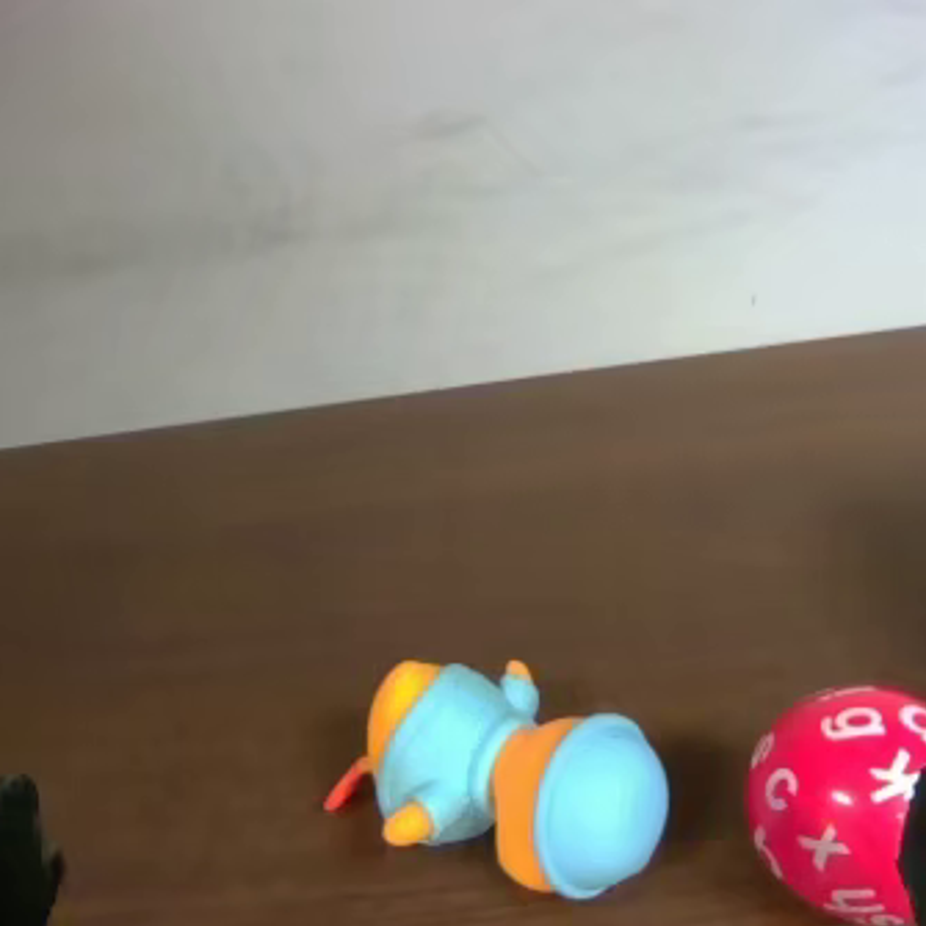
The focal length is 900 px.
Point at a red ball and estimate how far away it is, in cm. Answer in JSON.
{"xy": [844, 756], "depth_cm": 23.7}
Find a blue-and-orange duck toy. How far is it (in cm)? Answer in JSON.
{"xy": [559, 783], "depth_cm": 25.3}
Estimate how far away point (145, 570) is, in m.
0.48
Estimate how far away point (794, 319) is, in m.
0.60
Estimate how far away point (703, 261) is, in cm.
58.2
